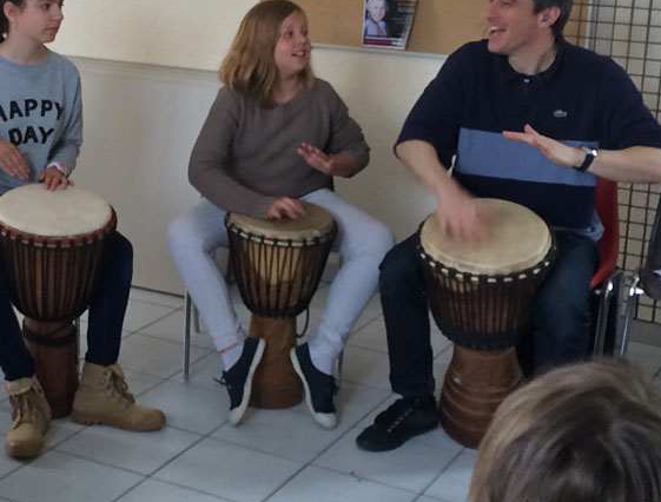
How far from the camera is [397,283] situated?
3300mm

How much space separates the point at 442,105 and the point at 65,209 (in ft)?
3.38

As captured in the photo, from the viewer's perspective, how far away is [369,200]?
432cm

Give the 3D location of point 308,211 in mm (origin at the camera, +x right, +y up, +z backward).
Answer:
(-62, 108, -3431)

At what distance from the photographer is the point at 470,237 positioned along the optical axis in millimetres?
3098

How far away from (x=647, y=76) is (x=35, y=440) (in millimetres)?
2110

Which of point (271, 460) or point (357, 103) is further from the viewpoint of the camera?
point (357, 103)

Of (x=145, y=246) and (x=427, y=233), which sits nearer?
(x=427, y=233)

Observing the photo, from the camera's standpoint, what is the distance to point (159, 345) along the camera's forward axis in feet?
12.8

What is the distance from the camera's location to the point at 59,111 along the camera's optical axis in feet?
11.4

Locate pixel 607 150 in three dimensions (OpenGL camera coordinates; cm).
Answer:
(70, 26, -325)

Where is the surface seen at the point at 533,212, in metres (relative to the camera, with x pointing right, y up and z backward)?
(0.51, 0.10, -3.25)

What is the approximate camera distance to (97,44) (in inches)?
180

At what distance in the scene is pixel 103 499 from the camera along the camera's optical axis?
2.88 meters

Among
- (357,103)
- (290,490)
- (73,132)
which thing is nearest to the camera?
(290,490)

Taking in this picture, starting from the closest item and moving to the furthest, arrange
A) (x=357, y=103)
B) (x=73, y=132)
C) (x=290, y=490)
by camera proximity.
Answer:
(x=290, y=490) < (x=73, y=132) < (x=357, y=103)

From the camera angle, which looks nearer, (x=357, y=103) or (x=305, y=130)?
(x=305, y=130)

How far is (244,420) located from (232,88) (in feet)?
2.98

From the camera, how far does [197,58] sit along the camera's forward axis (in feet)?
14.5

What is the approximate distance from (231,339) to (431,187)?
68 centimetres

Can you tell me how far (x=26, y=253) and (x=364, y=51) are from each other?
1.53m

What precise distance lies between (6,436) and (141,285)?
135 centimetres

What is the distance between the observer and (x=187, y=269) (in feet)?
11.3
